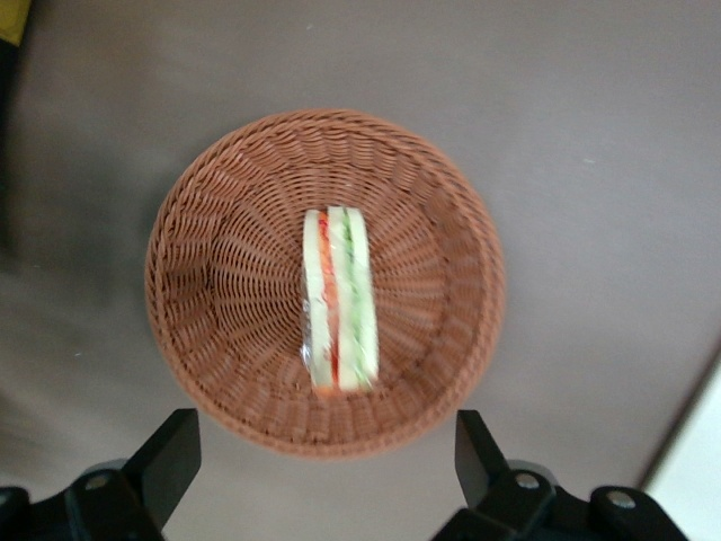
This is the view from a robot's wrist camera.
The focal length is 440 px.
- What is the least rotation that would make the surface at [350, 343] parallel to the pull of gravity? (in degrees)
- About 55°.
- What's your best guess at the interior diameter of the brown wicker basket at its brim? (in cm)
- About 27.4 cm.
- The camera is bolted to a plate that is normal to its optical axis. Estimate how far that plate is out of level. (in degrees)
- About 11°.
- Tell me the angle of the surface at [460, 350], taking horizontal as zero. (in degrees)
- About 62°.
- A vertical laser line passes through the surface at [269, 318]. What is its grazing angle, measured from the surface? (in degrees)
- About 86°.
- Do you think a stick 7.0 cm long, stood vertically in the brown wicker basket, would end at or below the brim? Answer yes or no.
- No.
